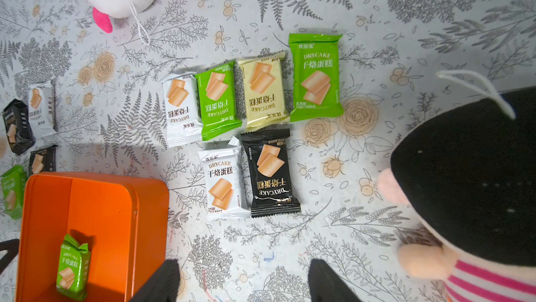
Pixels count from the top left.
which direction should the robot hand go, and how much, to face the green packet at 314,48 straight on
Tell me briefly.
7.0 cm to the right and 8.5 cm up.
How far ahead of the fingertips is the green packet at 314,48, measured along the gripper's pointing direction? Tell me briefly.
Around 17.0 cm to go.
Going 10 cm along the direction the fingers point: short of the orange storage box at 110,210 still? Return a boolean.
true
Do I correct left or right to get aligned with the white packet at 225,196? Answer in a sentence.
I'd say left.
State whether the black packet at 273,197 appears left or right of the gripper. Answer in a sentence.
I'd say right.
How much do the fingers need to go left or right to get in line with the orange storage box? Tell me briefly.
Should be 19.7 cm to the left.
